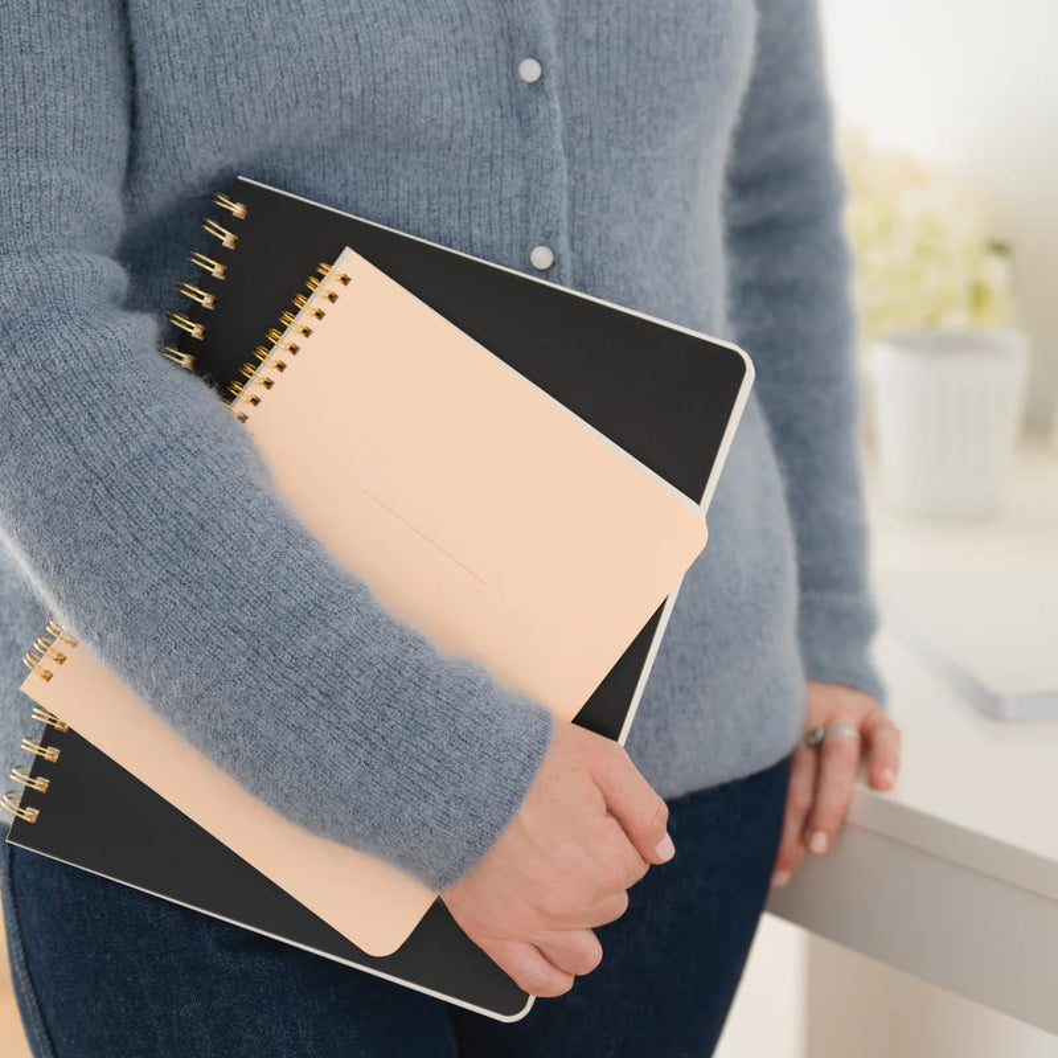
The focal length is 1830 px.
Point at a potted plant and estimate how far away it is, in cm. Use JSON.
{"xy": [933, 336], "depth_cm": 125.2}
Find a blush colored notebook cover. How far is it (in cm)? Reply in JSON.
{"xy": [426, 546], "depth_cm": 63.4}
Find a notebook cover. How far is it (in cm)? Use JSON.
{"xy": [541, 344], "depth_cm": 65.1}
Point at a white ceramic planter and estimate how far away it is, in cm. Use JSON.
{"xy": [947, 415], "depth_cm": 122.8}
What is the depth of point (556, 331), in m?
0.652
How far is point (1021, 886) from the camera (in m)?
0.763
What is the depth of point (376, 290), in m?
0.644
